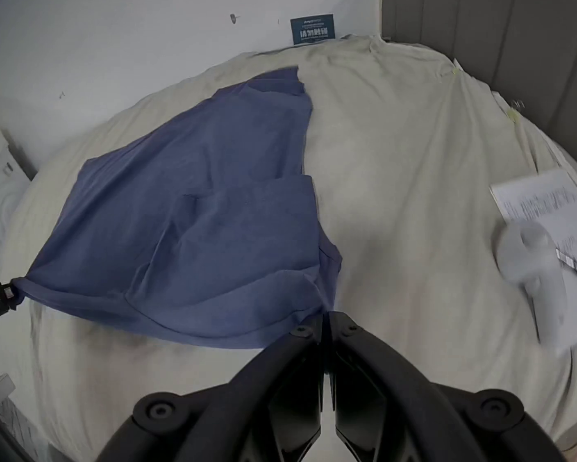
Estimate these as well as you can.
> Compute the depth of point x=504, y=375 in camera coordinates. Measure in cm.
11.1
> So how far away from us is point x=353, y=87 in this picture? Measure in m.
0.374
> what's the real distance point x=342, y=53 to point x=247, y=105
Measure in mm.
393
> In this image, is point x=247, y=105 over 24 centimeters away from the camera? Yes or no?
yes
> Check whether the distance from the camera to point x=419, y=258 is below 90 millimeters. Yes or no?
no
